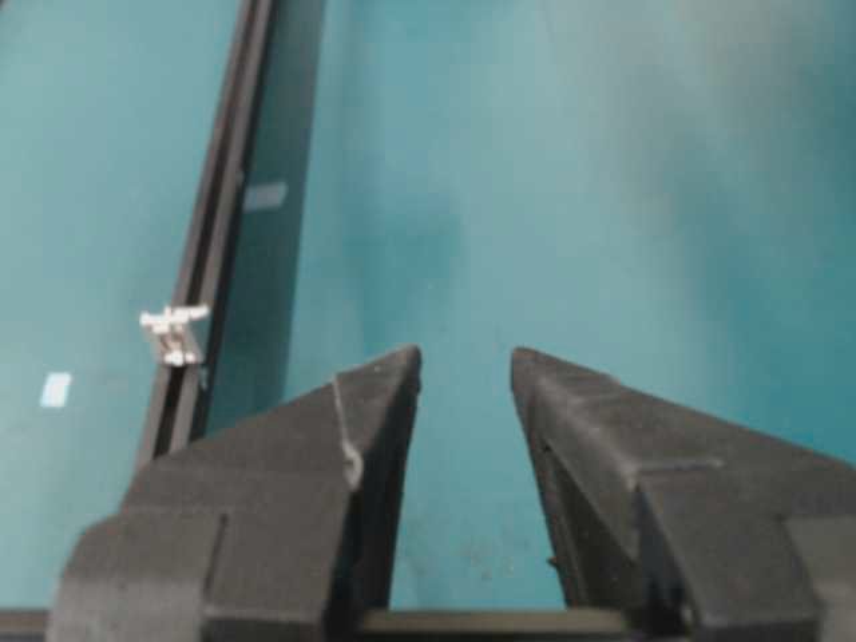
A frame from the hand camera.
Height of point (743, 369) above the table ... 0.0 cm
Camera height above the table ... 32.3 cm
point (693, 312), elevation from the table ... 0.0 cm
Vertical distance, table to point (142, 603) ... 26.8 cm
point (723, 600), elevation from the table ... 26.7 cm
